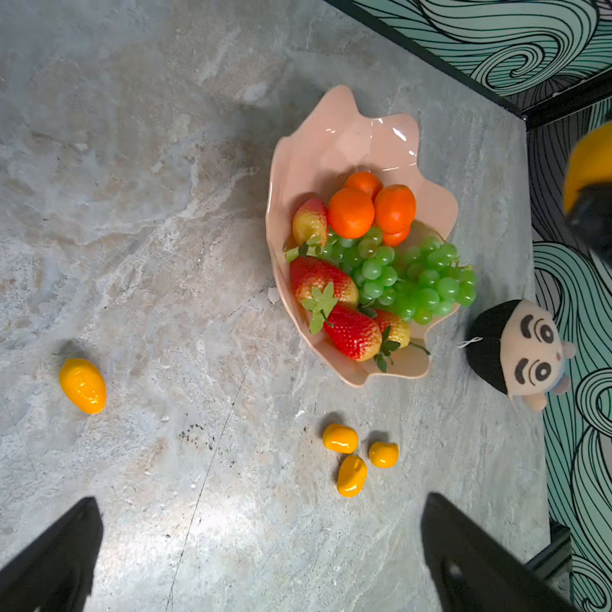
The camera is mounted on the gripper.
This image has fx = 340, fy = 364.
**Question:** If the picture were rotated 90 degrees clockwise, would the small yellow-orange oval fruit at <81, 381> appear below or above the tangerine at <350, 205>?
A) below
B) above
**Answer:** B

**Question:** If a tape measure were stretched from the tangerine at <350, 205> to the small yellow-orange oval fruit at <81, 381>, which way would it unroll in the image, right or left?
A) right
B) left
**Answer:** B

